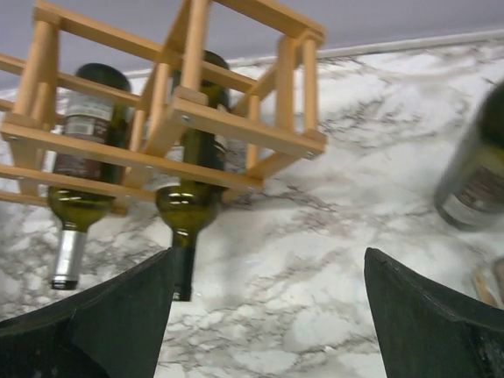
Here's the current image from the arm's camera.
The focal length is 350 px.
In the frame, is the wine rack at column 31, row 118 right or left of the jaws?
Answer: Left.
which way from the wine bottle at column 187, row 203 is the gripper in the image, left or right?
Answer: Right.
